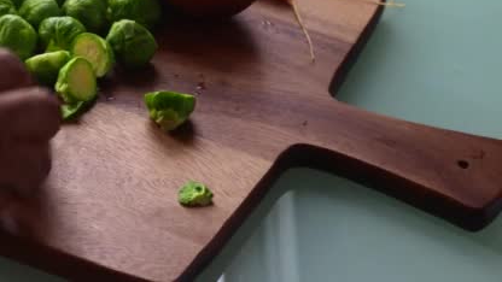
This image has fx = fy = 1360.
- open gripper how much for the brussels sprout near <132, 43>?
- 0.028m or so.
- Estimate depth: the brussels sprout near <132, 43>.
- It's about 0.860m away.
